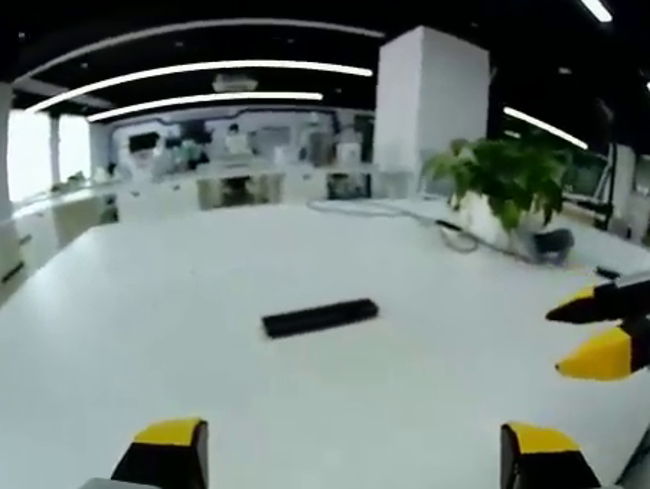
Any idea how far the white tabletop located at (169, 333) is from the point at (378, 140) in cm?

404.0 cm

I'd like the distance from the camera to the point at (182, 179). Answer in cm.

244.4 cm

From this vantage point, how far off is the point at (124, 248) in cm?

67.2 cm

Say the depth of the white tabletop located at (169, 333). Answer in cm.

34.7 cm

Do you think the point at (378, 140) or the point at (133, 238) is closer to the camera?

the point at (133, 238)

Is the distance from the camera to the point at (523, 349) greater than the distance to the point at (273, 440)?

yes

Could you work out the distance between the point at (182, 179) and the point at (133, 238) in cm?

191.6 cm

